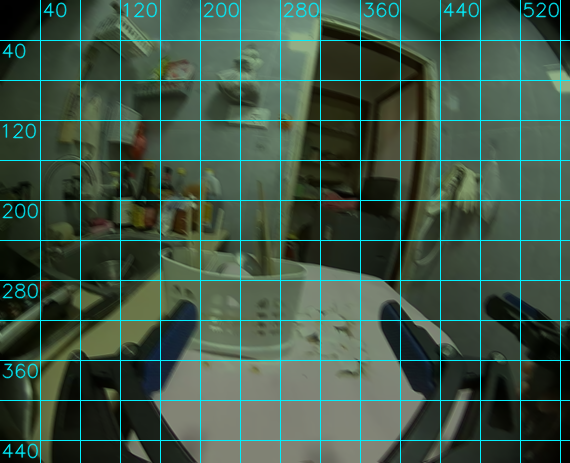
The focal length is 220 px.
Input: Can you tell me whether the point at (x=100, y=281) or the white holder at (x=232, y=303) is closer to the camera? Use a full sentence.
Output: Looking at the point at (x=100, y=281) and the white holder at (x=232, y=303), what sits nearer the lens is the white holder at (x=232, y=303).
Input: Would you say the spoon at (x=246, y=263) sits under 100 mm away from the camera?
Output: no
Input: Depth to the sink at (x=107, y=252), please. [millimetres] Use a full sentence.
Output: The sink at (x=107, y=252) has a depth from the camera of 584 mm.
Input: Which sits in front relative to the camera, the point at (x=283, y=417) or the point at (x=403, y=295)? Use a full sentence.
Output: Of the two, the point at (x=283, y=417) and the point at (x=403, y=295), the one nearest the camera is the point at (x=283, y=417).
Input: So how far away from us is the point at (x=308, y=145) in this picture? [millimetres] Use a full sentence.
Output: Along the camera's viewing axis, the point at (x=308, y=145) is 2100 mm out.
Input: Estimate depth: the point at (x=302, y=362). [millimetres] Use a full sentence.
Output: The point at (x=302, y=362) sits 268 mm from the camera.
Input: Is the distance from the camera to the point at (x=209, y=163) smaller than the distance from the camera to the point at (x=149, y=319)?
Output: no
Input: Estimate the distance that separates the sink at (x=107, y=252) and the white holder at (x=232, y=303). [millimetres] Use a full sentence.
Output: From the sink at (x=107, y=252) to the white holder at (x=232, y=303) it is 670 mm.
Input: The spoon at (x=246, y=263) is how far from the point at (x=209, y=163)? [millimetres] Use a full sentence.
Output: Measured in 3D, the distance from the point at (x=209, y=163) to the spoon at (x=246, y=263) is 734 mm.
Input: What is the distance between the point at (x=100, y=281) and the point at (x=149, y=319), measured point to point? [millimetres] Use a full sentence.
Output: Between the point at (x=100, y=281) and the point at (x=149, y=319), the distance is 455 mm.
